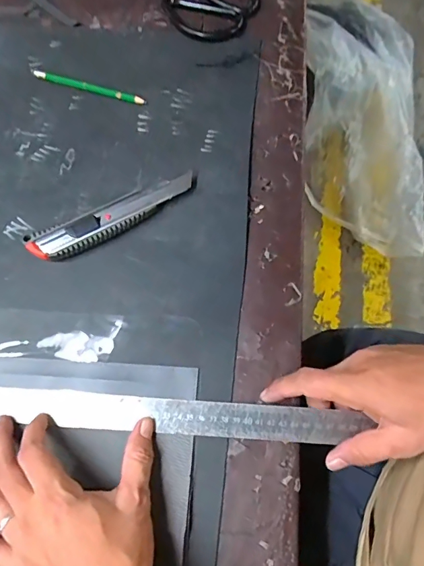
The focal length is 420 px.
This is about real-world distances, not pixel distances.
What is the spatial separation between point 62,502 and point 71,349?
0.438ft

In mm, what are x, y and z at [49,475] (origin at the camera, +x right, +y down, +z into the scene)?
(-117, 138, 303)

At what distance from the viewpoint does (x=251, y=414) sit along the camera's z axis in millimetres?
360

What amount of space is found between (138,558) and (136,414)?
0.107 m

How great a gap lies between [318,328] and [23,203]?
0.900 meters

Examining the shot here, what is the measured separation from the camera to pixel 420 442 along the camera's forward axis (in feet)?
0.987

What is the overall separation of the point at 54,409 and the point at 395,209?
1.103 meters

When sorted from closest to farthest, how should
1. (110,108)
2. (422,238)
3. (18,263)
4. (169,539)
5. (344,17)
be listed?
1. (169,539)
2. (18,263)
3. (110,108)
4. (422,238)
5. (344,17)

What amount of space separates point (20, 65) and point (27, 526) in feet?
1.590

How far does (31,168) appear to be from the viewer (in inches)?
17.71

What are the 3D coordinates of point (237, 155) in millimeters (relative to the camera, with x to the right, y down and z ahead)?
(27, -135, 446)

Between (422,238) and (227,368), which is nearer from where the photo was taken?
(227,368)

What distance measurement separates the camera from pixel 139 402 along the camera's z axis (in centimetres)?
36.6

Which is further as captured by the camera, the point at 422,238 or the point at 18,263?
the point at 422,238

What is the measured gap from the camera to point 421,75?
1.510 meters

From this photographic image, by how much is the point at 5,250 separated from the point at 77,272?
79 mm

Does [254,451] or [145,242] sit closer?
[254,451]

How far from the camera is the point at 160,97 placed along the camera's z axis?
1.554ft

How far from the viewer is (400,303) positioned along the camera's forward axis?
4.001 ft

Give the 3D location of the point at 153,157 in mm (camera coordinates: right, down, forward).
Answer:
(-62, -133, 446)

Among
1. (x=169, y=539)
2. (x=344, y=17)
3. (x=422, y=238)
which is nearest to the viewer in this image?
(x=169, y=539)

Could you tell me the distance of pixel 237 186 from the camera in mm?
430

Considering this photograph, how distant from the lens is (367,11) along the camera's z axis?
1287 mm
